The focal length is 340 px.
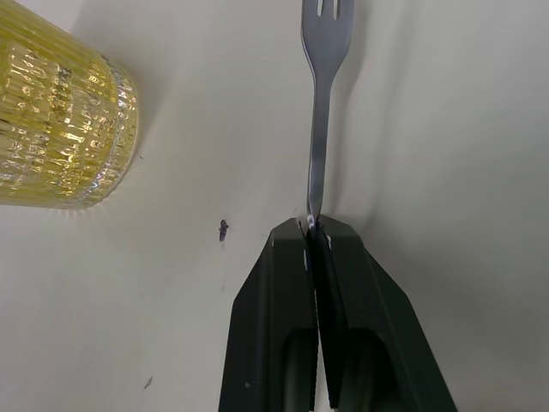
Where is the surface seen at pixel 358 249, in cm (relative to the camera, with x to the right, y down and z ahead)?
(2.0, 1.1, 8.1)

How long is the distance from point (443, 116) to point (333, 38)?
3.9 cm

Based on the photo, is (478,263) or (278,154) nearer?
(478,263)

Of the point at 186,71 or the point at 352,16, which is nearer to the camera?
the point at 352,16

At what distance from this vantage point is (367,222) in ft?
0.313

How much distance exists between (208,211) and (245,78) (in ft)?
0.153

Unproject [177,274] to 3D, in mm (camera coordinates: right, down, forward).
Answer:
(-33, 25, 117)

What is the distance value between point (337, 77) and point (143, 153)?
0.255ft

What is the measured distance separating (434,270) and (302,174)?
4.5 centimetres

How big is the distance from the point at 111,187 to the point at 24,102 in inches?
1.71

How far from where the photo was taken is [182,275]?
0.382 feet

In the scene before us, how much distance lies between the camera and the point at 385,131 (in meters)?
0.096

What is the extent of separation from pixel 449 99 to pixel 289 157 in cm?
4.8

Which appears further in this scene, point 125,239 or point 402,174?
point 125,239

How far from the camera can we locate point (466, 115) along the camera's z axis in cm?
9.0

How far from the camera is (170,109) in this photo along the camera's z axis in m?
0.128

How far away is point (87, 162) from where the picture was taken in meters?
0.123

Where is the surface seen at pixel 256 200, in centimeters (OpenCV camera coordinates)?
(-0.5, -0.1, 10.8)

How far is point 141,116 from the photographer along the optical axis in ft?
0.437

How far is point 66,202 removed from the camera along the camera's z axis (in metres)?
0.131

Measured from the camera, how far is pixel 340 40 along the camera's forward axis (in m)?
0.100
